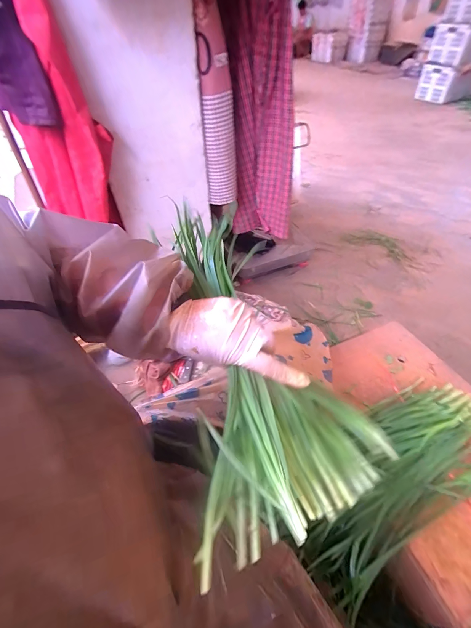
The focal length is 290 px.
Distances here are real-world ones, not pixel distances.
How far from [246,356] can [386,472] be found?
0.436 m

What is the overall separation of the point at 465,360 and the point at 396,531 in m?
0.941

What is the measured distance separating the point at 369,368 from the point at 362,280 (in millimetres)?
861

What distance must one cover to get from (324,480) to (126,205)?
2.547ft

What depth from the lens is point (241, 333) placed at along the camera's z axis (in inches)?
12.24

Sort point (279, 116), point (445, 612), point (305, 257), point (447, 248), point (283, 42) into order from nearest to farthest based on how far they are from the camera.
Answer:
1. point (445, 612)
2. point (283, 42)
3. point (279, 116)
4. point (305, 257)
5. point (447, 248)

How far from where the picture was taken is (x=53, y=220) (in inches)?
12.87

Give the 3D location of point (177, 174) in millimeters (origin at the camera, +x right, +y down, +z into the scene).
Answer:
(-155, -372, 765)

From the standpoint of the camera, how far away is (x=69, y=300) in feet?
1.009

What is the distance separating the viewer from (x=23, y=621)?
145mm

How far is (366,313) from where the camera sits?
1317 millimetres

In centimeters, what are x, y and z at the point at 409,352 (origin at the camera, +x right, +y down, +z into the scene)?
(46.2, 10.3, 76.4)

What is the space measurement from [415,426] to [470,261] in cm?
153.5

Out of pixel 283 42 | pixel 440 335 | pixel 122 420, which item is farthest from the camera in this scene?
pixel 440 335

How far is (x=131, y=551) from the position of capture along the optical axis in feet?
0.736

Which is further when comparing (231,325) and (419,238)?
(419,238)

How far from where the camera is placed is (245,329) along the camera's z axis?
31.6cm

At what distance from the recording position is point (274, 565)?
40.2cm

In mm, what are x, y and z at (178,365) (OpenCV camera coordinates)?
(-176, 159, 892)

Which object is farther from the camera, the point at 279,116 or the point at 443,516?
the point at 279,116

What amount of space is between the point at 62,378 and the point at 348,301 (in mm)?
1321

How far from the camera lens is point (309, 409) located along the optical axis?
0.316 metres
